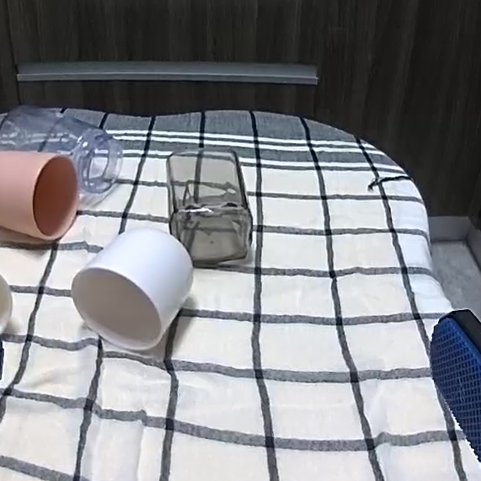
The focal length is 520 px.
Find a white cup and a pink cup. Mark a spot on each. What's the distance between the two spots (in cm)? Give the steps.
White cup: at (130, 290), depth: about 30.8 cm
Pink cup: at (23, 191), depth: about 40.7 cm
Offset across the image: about 12.0 cm
Depth offset = 40.7 - 30.8 = 9.9 cm
Straight-line distance = sqrt(offset across the image^2 + depth offset^2) = sqrt(12.0^2 + 9.9^2) = 15.6 cm
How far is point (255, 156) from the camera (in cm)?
56.7
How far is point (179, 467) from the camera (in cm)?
25.9
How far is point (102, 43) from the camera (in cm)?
94.5
